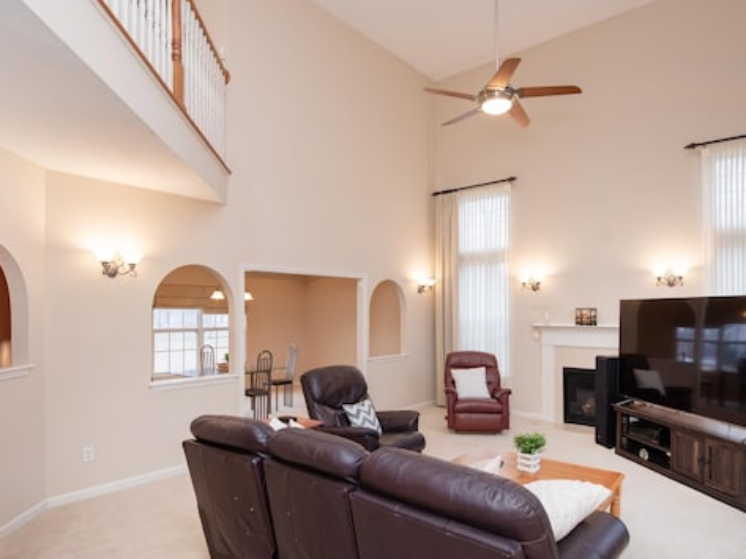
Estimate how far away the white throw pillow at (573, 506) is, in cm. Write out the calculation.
Edge pixels: (550, 525), (611, 490)
True span ~ 28.5 cm
Span in pixels = sqrt((611 - 550)**2 + (525 - 490)**2) = 70 px
Focal length ~ 480 px
Distance = focal length * true span / span in pixels = 480 * 28.5 / 70 = 195.4 cm
